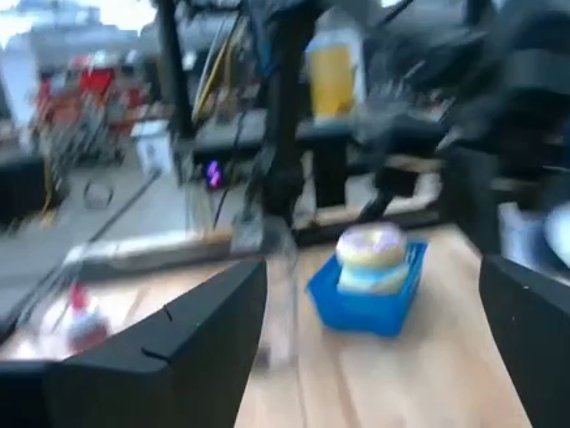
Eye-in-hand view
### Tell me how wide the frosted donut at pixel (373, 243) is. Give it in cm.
~7.8 centimetres

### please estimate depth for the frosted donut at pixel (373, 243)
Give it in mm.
~489 millimetres

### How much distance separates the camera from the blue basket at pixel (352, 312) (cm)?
~46.6 centimetres

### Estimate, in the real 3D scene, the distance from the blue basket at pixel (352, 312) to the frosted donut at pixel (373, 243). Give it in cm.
~8.1 centimetres

